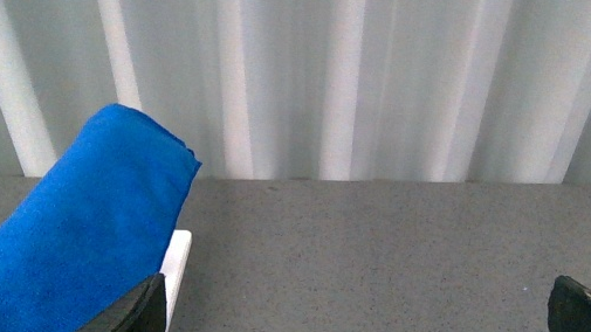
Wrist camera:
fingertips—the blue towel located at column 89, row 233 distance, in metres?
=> 0.279 m
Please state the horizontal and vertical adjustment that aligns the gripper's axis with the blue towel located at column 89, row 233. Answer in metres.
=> left by 0.164 m, down by 0.117 m
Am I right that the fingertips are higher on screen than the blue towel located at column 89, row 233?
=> no
